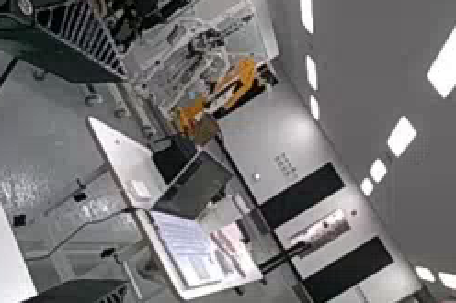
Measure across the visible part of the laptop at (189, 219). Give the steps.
Actual size ≈ 34.9 cm
Endpoints: (184, 283), (195, 157)
Size in the image = √((195 − 184)² + (283 − 157)²) = 126 px
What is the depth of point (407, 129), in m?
4.894
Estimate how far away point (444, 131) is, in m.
4.066
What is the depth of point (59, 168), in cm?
230.6
